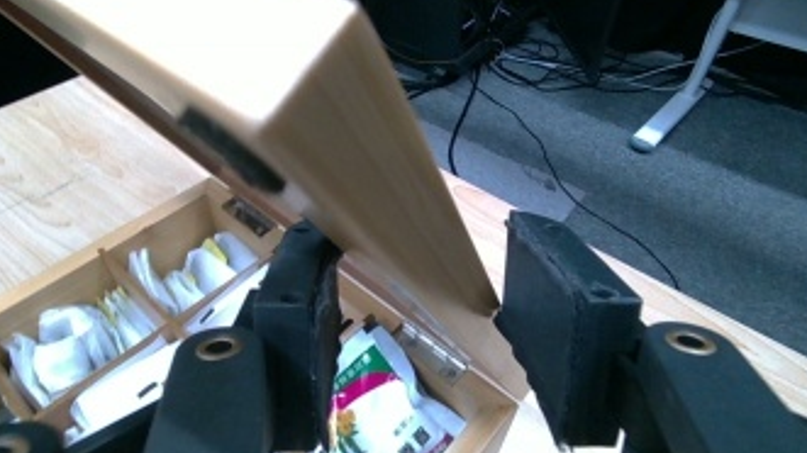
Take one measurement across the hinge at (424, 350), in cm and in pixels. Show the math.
Actual size ~ 3.5 cm
Endpoints: (399, 331), (460, 376)
Apparent size = sqrt((460 - 399)**2 + (376 - 331)**2) = 76 px
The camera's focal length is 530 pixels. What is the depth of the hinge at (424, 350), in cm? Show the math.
Distance from the camera = focal length * actual size / apparent size = 530 * 3.5 / 76 = 24.4 cm
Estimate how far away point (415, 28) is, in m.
1.66
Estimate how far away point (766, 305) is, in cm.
116.6
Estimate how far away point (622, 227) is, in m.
1.33
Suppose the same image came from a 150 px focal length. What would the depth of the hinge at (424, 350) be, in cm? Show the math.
Distance from the camera = focal length * actual size / apparent size = 150 * 3.5 / 76 = 6.9 cm
